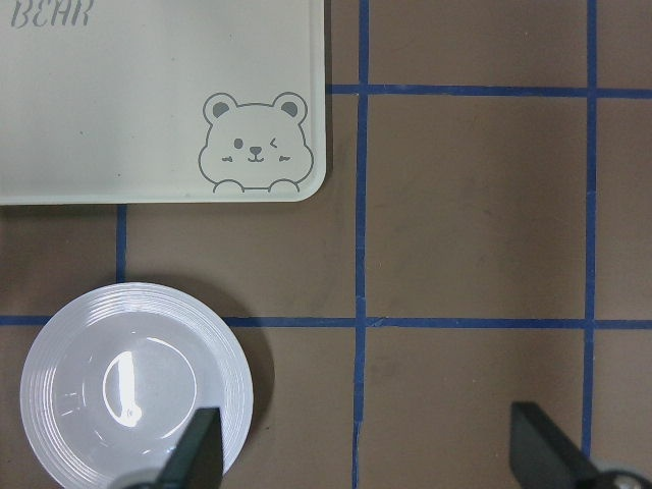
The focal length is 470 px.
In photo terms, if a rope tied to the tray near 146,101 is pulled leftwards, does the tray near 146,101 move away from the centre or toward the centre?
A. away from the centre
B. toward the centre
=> A. away from the centre
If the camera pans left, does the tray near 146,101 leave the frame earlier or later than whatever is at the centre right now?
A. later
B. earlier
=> A. later
